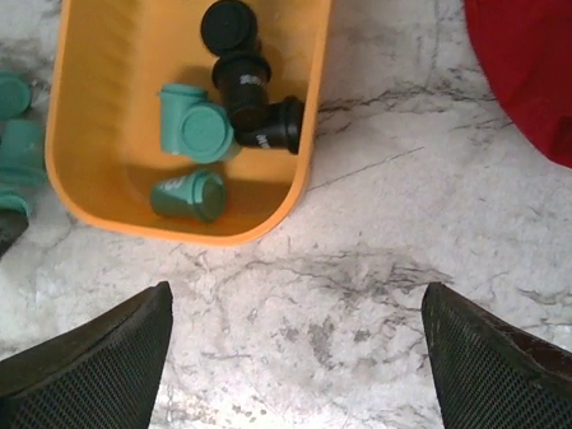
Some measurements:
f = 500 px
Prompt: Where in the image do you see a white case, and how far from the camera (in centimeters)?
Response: There isn't a white case in this view.

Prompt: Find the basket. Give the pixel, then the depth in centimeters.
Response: (98, 84), 33.9 cm

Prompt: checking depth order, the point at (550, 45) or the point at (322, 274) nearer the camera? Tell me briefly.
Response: Should be the point at (550, 45).

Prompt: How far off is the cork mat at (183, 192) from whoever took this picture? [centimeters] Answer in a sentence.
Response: I'd need a view that shows the cork mat, and this one doesn't.

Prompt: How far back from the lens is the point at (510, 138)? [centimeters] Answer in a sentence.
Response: Its depth is about 30.5 cm.

